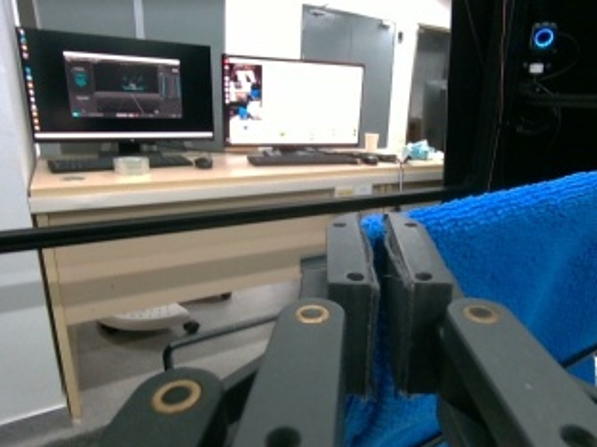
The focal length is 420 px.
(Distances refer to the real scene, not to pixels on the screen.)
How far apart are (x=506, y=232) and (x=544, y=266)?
0.036m

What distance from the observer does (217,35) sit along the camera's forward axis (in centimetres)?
183.2

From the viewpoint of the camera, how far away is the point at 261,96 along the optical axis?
5.576 feet

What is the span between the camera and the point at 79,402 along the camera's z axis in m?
1.326

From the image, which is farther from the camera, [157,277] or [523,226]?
[157,277]

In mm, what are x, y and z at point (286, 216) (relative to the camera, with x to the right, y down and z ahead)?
(-31, -18, 1116)

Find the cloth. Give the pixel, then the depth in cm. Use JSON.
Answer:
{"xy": [536, 255], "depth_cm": 14.6}

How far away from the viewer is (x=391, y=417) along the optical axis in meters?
0.101

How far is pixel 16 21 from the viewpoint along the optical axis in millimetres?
1446

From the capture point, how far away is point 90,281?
1.267m

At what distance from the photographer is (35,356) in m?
1.209

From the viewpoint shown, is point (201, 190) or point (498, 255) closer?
point (498, 255)

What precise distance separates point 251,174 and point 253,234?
0.213 metres

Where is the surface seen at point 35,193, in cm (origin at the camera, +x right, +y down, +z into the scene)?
(-67.6, -7.7, 111.9)

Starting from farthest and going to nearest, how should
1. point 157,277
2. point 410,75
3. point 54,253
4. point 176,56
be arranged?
1. point 410,75
2. point 176,56
3. point 157,277
4. point 54,253

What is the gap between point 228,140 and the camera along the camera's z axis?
172.2cm

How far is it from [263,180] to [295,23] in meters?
3.867

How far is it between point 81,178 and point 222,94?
65.1cm
